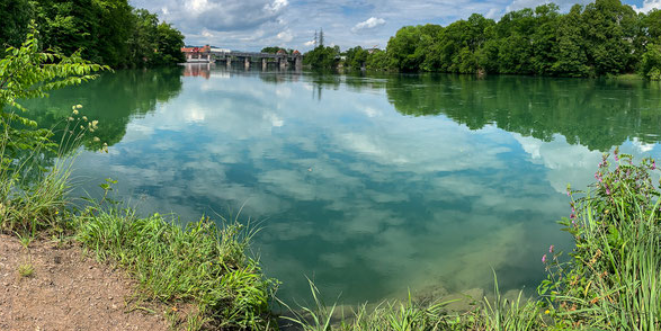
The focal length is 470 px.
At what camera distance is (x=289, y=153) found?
13163 mm

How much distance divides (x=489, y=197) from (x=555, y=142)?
8386mm

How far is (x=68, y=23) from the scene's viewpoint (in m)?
42.1

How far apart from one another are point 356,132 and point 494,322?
13765 millimetres

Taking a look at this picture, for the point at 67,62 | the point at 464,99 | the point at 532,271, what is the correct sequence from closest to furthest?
the point at 67,62 < the point at 532,271 < the point at 464,99

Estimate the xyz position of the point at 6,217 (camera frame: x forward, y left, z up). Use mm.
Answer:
(4301, 3167, -514)

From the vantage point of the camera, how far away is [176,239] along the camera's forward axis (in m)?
4.69

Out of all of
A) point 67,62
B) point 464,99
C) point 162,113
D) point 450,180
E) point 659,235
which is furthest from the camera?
point 464,99

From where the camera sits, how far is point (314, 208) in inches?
336

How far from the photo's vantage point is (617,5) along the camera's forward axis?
72.4 meters

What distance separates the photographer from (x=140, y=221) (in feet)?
16.5

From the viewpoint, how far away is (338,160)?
12636 millimetres

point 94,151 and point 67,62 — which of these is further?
point 94,151

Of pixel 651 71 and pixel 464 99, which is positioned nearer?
pixel 464 99

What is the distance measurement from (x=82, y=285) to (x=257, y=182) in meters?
6.12

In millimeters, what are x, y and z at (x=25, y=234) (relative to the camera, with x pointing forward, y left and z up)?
(4316, 2976, -678)

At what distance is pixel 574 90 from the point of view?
43768mm

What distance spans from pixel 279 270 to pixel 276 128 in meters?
12.0

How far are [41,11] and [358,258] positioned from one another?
45.5m

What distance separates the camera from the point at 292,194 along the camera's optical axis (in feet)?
30.4

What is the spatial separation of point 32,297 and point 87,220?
1868mm

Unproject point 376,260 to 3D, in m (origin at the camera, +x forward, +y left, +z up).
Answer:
(6.68, -0.63, -1.33)

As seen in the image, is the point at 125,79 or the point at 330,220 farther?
the point at 125,79
